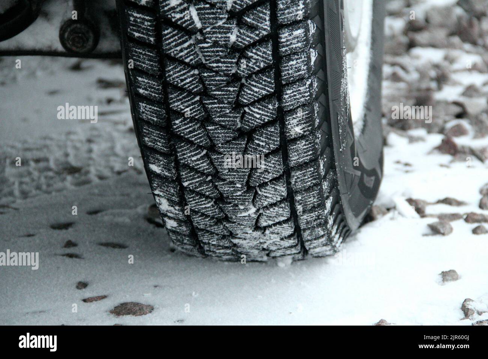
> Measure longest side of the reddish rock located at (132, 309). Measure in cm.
4.5
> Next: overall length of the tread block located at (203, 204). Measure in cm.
4.9
